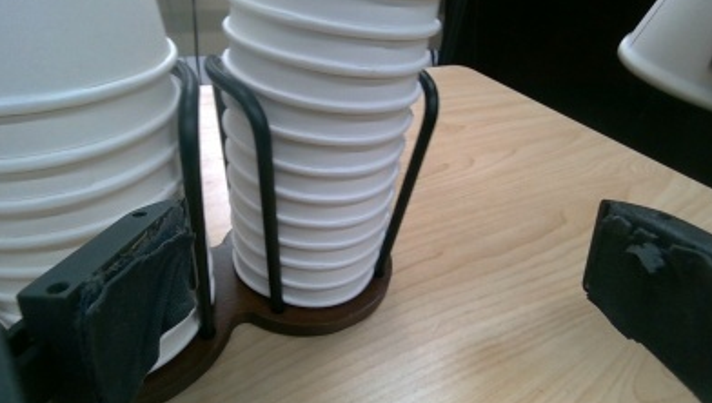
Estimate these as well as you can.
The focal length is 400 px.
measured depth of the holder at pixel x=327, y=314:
0.213 metres
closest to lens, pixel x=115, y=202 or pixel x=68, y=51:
pixel x=68, y=51
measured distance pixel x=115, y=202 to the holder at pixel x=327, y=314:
0.125 metres
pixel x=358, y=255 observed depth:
0.204 metres
